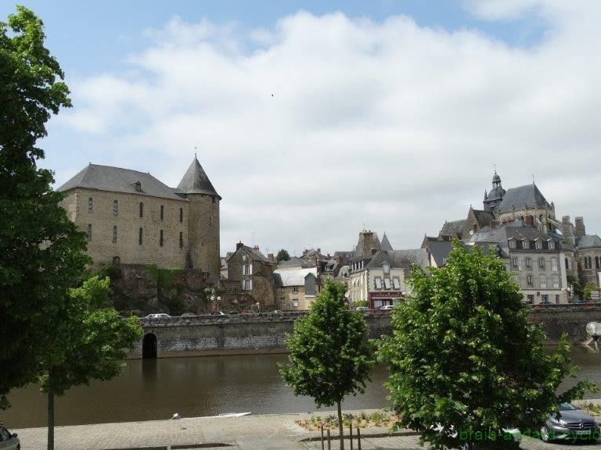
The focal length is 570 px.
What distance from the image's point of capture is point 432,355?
30.2ft

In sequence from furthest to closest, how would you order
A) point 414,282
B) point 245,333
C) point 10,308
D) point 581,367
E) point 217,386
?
point 245,333
point 581,367
point 217,386
point 414,282
point 10,308

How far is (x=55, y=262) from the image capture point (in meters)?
8.35

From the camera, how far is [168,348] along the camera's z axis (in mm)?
47752

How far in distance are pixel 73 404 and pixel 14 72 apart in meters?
21.2

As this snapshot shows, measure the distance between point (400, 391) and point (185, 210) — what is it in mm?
59149

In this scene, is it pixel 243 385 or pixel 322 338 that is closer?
pixel 322 338

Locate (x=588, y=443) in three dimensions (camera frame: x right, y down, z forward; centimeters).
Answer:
(706, 539, 1449)

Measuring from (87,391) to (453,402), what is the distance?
25.8 metres

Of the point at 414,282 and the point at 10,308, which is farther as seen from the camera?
the point at 414,282

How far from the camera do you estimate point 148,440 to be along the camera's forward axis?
1562cm

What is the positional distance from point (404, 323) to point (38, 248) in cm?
606

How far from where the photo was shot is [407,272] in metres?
68.8

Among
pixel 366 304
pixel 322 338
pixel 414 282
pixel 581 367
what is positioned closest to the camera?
pixel 414 282

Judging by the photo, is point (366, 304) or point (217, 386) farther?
point (366, 304)

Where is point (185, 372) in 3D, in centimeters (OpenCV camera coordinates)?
(-766, 985, 3786)

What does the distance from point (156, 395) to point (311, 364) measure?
54.1ft

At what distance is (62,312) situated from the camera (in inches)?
351

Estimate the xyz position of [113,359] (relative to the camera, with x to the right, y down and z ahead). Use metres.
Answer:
(-5.30, 3.84, 16.00)

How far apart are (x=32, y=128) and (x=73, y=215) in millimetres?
51941

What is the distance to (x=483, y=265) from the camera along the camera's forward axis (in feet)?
31.1

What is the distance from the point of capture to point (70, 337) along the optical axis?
9576 mm

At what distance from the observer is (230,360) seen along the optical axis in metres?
45.3
